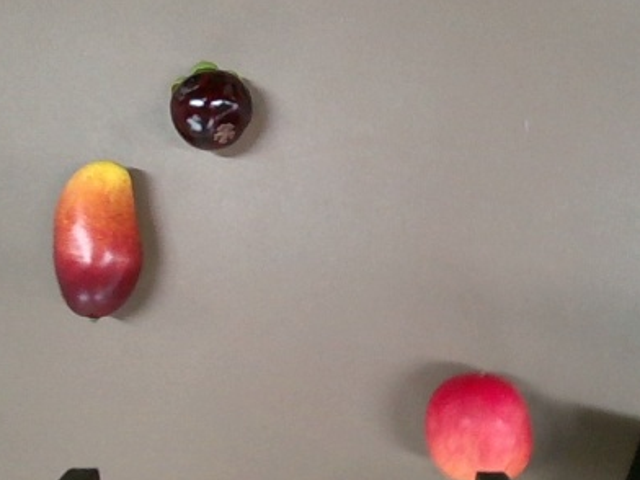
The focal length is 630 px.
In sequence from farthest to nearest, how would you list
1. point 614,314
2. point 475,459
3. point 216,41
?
point 216,41, point 614,314, point 475,459

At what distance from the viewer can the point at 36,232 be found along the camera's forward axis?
1.753ft

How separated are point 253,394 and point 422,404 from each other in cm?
13.4

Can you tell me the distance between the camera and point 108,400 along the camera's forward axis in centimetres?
52.7

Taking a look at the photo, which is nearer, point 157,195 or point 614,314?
point 614,314

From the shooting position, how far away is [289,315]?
0.50 meters

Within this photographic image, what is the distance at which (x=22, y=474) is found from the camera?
539 millimetres

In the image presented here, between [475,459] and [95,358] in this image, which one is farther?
[95,358]

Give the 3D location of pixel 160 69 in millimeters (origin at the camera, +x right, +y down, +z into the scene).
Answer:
(-128, -137, 515)

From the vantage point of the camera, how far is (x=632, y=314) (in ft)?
1.52

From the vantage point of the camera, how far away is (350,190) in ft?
1.62

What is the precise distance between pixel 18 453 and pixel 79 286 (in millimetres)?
180

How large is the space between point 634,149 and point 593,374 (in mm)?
169

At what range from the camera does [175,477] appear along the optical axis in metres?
0.52

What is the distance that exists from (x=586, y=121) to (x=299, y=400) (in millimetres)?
305

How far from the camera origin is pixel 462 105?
48.0 centimetres

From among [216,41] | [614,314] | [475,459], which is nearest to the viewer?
[475,459]

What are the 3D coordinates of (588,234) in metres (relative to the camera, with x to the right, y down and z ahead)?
(0.199, -0.004, 0.466)

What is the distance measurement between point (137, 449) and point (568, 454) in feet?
1.13

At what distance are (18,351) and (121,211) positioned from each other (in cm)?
16.9

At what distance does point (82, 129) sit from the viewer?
0.53 m

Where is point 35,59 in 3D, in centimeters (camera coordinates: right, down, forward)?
(-23.7, -15.0, 53.1)

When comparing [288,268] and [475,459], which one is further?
[288,268]
